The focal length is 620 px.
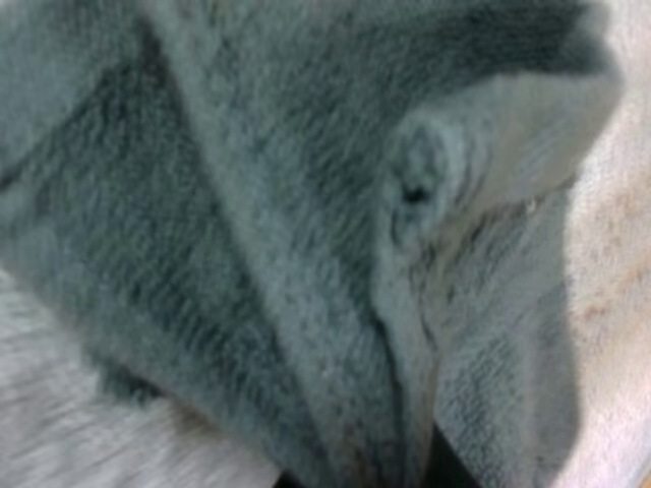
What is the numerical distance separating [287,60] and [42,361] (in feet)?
0.231

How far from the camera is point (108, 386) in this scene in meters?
0.111

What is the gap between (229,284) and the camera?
12.0 cm

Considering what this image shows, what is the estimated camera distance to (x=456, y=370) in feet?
0.623

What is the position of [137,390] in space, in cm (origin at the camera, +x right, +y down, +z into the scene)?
(-3.7, 2.5, 11.5)

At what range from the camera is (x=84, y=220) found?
0.351 feet

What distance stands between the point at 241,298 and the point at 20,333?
0.038m

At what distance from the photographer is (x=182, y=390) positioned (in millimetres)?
118

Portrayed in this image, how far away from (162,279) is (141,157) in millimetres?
22

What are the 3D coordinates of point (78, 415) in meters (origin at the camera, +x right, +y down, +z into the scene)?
(-0.045, 0.028, 0.109)

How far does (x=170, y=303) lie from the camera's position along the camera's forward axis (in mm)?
115

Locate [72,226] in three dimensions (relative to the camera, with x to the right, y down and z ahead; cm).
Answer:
(-4.5, -0.5, 10.6)

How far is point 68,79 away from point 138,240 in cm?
2.9

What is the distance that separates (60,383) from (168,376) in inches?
0.73

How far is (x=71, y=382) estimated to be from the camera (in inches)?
4.22

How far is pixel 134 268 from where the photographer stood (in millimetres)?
111

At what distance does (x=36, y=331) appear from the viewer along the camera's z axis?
0.102m

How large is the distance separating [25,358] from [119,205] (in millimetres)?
29
